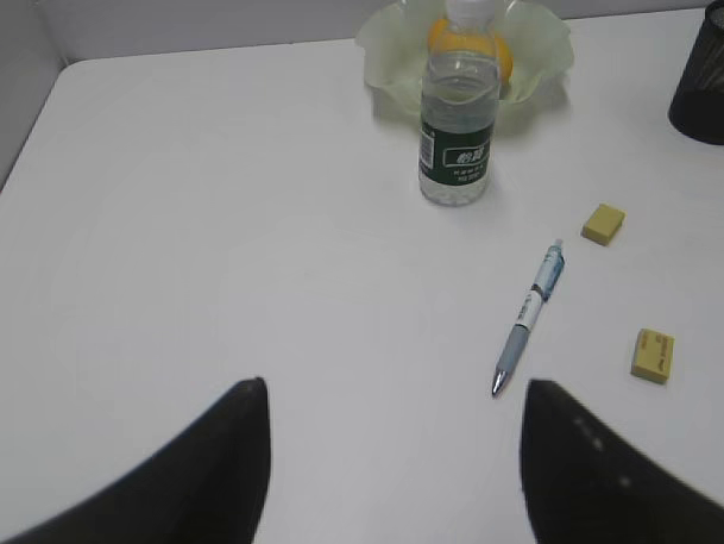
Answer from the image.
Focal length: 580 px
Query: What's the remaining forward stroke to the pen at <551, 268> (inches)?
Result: 12.3 inches
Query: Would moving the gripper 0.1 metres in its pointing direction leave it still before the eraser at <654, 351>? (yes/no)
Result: yes
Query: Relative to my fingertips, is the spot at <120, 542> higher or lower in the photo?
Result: lower
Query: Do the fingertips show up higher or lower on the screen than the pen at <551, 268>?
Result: lower
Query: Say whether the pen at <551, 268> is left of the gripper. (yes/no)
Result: no
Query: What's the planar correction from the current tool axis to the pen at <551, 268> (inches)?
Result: right: 4.9 inches and down: 3.5 inches
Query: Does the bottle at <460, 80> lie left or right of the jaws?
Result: right
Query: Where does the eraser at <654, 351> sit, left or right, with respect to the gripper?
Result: right
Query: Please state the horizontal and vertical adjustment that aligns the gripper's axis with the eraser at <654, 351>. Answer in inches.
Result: right: 6.9 inches and down: 4.7 inches
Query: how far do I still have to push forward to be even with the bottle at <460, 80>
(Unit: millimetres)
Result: 338 millimetres
